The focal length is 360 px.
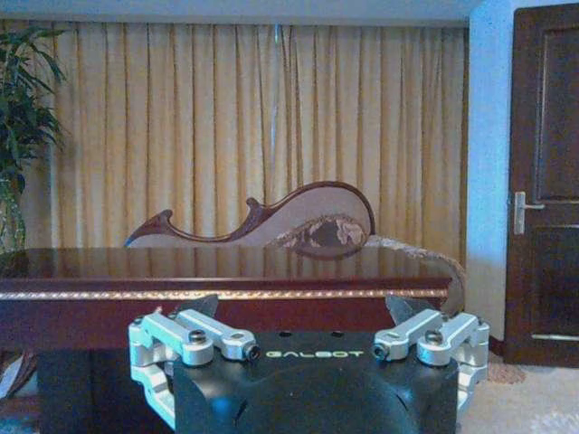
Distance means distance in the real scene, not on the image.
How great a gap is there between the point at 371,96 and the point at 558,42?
1237 mm

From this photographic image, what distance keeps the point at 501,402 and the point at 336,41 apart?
8.699 feet

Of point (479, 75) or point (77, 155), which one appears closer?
point (479, 75)

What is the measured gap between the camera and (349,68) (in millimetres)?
2845

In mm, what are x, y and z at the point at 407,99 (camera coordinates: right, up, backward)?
(996, 979, -2872)

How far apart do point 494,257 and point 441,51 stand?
68.86 inches

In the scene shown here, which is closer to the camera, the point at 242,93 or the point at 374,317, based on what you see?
the point at 374,317

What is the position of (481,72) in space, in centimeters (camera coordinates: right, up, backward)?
(129.3, 97.0, -230.9)

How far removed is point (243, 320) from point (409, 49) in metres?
2.87

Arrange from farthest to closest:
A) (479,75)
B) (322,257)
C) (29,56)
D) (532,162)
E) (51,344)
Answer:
(29,56), (479,75), (532,162), (322,257), (51,344)

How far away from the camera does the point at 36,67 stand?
2702 mm

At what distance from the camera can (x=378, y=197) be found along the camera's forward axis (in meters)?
2.90

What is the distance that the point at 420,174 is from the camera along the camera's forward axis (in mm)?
2845

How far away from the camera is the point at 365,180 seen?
288.7 centimetres

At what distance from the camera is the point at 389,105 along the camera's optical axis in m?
2.87

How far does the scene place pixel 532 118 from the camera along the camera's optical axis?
1937 mm

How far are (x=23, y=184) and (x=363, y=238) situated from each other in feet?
7.37

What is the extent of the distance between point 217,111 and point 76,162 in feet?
3.89

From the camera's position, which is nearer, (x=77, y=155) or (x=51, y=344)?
(x=51, y=344)

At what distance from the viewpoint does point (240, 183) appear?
111.55 inches

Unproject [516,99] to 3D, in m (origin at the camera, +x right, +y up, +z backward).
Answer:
(1.281, 0.672, -1.945)

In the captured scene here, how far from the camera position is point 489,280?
2221 millimetres

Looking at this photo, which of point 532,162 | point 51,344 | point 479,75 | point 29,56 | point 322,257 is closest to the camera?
point 51,344
